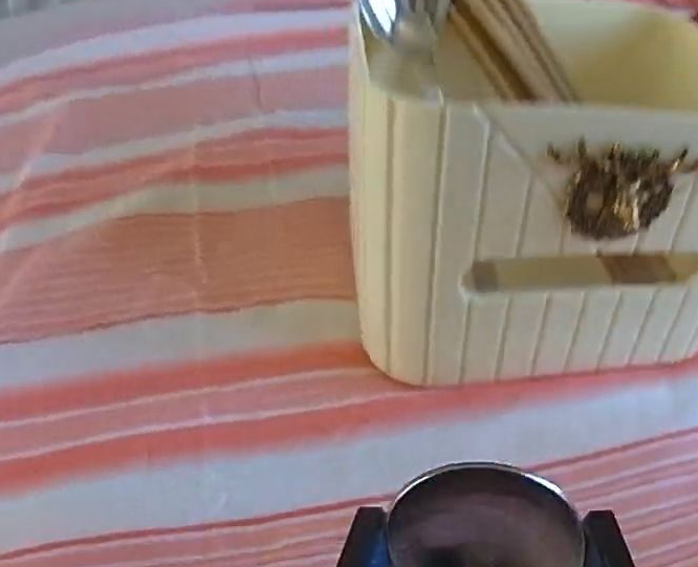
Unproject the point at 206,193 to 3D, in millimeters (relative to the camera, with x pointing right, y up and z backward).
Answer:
(-85, 54, -375)

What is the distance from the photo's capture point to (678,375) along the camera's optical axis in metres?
0.26

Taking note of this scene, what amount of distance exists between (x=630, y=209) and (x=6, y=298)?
304 mm

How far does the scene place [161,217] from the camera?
1.178 ft

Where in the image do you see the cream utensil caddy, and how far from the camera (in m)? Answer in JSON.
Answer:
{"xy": [551, 196], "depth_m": 0.201}

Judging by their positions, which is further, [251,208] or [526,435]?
[251,208]

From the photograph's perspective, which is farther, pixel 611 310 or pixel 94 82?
pixel 94 82

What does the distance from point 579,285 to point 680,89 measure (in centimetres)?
12.4

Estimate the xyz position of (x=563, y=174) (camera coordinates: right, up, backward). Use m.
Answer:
(0.066, 0.036, -0.195)

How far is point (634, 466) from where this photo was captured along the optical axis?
22.5 centimetres

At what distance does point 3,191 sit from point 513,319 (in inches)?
14.03

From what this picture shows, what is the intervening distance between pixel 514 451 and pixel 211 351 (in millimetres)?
137

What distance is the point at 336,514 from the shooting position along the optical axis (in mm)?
220

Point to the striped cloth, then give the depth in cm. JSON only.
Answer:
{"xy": [69, 322], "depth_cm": 29.9}

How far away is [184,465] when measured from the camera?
0.779 ft

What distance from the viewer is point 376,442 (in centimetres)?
24.3

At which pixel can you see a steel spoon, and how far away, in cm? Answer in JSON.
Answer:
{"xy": [488, 552], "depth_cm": 11.4}

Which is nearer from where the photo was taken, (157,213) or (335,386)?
(335,386)

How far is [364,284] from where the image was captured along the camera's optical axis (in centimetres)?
26.0

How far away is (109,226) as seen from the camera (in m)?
0.36
